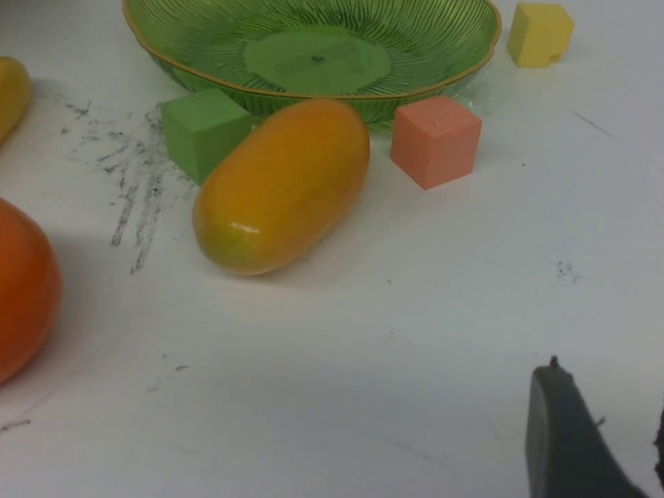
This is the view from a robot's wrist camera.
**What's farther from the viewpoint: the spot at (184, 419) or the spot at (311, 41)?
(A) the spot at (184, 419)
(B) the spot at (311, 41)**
B

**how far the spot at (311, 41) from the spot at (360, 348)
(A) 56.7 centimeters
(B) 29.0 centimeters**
B

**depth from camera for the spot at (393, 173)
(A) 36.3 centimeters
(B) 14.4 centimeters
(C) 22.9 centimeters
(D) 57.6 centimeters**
A

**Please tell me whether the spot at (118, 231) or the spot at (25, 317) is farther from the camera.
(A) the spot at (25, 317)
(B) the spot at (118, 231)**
B

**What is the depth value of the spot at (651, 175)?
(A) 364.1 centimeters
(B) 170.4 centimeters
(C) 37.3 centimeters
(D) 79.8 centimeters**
C

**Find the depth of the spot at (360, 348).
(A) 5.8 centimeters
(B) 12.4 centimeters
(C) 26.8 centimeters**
C

